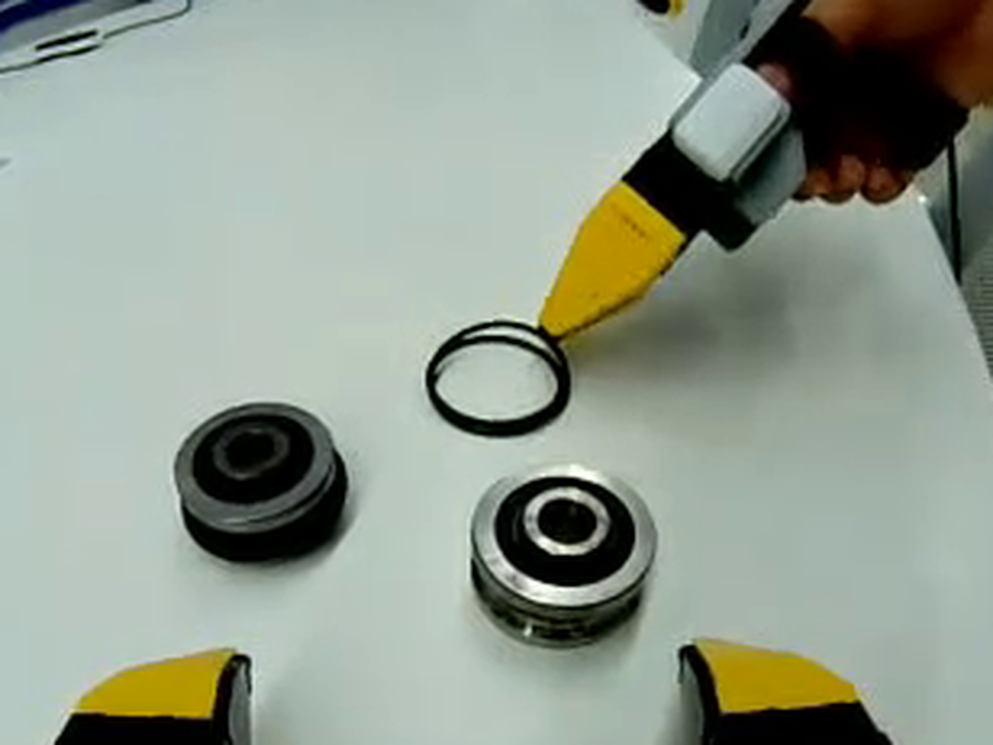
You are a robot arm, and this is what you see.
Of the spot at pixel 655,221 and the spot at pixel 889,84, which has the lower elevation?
It's the spot at pixel 655,221.
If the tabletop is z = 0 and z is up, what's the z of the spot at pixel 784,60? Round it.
It's 10 cm up.
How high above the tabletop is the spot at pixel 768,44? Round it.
It's 10 cm up.
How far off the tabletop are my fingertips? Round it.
The drop is 2 cm.
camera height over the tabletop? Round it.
It's 14 cm up.
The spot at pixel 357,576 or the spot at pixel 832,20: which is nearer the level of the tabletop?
It's the spot at pixel 357,576.
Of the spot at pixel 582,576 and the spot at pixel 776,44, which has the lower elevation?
It's the spot at pixel 582,576.
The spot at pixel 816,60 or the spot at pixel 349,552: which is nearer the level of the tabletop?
The spot at pixel 349,552 is lower.
